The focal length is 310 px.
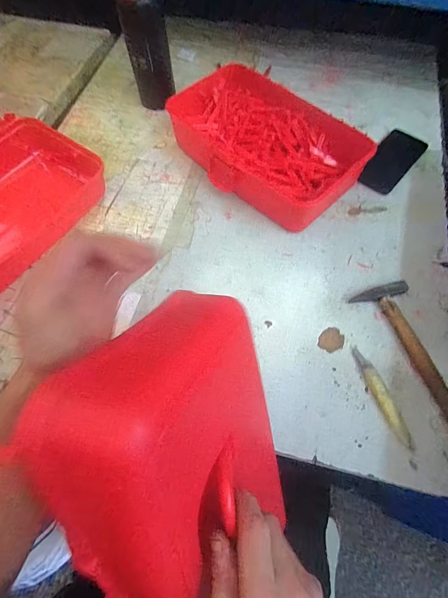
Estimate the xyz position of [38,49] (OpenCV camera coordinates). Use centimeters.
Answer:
(-46.3, -62.2, 77.6)

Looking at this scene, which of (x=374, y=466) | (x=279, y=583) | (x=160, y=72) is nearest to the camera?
(x=279, y=583)

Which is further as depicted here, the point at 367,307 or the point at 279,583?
the point at 367,307

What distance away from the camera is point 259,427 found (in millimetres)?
308

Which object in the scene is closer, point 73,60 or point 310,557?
point 310,557

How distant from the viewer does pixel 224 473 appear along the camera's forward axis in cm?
23.8

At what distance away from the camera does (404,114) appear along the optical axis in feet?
2.230

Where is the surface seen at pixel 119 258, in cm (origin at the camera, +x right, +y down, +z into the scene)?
(-7.6, -2.9, 22.5)

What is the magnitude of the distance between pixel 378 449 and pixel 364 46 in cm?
99.0

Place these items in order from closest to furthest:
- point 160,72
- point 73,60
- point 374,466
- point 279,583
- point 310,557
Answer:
point 279,583
point 374,466
point 310,557
point 160,72
point 73,60

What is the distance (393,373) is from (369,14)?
92.0 centimetres

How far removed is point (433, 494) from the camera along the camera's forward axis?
38.1 cm

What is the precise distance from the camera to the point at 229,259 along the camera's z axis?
0.534 m

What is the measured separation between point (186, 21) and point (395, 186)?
26.14 inches

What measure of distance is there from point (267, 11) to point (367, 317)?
2.847ft

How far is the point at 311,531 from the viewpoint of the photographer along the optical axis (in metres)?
0.466

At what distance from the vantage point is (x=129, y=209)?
0.584m

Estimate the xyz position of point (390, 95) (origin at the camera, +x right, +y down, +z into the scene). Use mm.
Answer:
(380, -464, 708)

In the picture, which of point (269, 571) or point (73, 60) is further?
point (73, 60)

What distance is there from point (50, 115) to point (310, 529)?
36.68 inches

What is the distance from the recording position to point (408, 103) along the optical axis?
69.7cm

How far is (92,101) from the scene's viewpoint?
28.16 inches

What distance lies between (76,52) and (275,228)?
70.0 cm
